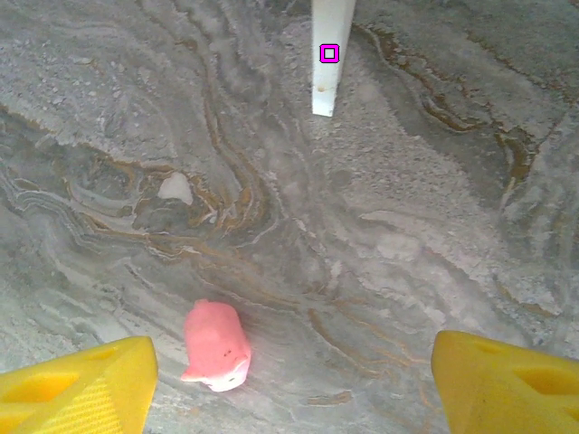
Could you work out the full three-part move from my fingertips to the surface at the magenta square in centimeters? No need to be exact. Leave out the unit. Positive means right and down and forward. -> [2, -7, 9]
